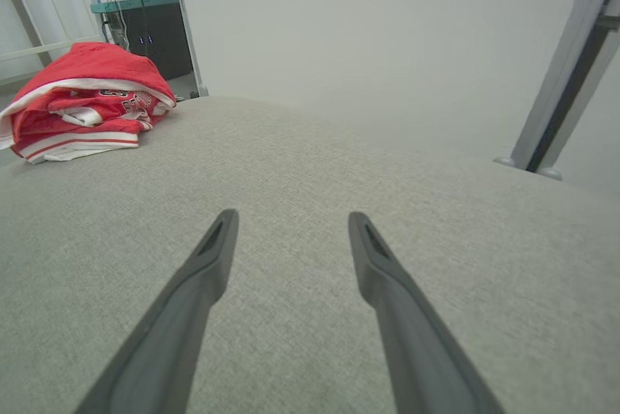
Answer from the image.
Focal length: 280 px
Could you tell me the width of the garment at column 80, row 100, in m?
0.135 metres
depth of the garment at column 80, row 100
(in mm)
324 millimetres
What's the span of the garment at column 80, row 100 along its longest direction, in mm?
198 millimetres
